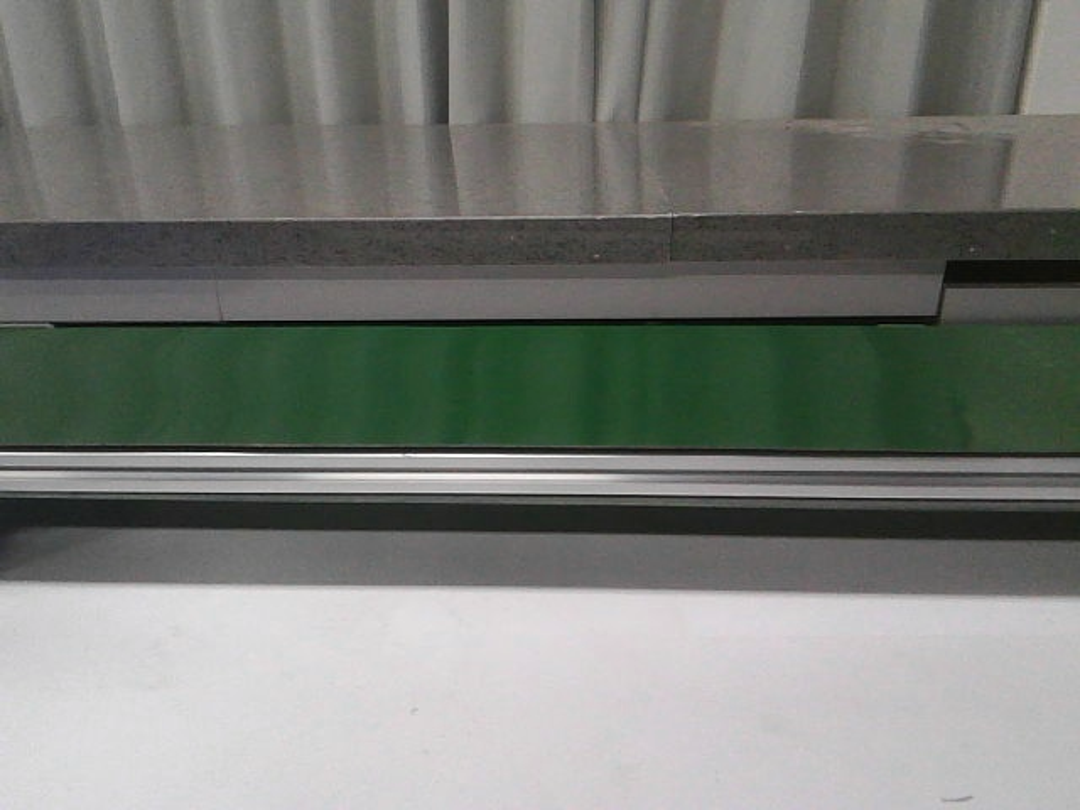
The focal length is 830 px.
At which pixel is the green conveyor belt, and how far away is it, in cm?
(748, 388), 40.5 cm
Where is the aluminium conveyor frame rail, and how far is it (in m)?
(24, 475), 0.376 m
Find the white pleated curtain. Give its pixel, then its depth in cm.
(66, 64), 127.1 cm
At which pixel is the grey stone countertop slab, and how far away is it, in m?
(1004, 188), 1.207 m
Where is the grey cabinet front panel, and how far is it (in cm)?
(961, 292), 67.1 cm
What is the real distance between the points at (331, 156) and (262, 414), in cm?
96.8
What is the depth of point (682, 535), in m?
0.412
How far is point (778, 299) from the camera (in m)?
0.679
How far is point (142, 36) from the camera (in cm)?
123.4
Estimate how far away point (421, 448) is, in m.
0.362
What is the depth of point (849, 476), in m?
0.358
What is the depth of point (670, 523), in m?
0.422
